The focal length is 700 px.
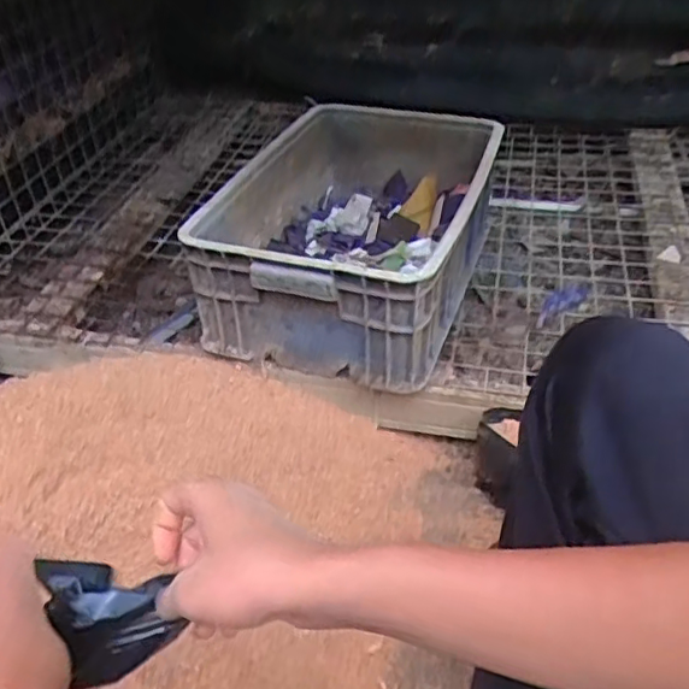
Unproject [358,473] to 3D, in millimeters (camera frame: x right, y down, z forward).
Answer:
(18, 172, 928)

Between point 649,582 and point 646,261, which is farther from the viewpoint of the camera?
point 646,261

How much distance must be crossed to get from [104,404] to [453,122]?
76.5 centimetres

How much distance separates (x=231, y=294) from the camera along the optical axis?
90.7 centimetres

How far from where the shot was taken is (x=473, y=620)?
0.342 metres

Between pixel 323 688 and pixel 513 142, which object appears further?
pixel 513 142

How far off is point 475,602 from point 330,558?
0.248 feet

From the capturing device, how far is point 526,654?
337 mm

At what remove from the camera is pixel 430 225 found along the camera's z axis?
1.149 m

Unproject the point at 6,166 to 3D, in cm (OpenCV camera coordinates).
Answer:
(-62.5, -32.9, 129.0)

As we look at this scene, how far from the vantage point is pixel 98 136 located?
4.966 ft

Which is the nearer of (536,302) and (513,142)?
(536,302)

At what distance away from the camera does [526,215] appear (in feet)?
4.784

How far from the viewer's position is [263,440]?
887 mm

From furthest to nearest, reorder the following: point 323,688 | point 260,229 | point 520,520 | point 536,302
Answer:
point 536,302, point 260,229, point 520,520, point 323,688

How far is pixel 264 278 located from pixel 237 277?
0.154ft

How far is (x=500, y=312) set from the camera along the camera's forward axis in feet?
3.795

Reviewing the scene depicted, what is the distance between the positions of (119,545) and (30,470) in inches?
4.90

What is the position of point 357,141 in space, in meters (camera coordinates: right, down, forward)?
(0.024, -0.383, 1.312)

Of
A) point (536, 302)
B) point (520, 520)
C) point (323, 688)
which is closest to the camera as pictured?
point (323, 688)

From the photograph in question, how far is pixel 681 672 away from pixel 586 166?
1.371 meters

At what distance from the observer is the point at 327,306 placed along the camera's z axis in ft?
2.830

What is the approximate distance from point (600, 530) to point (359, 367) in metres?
0.529
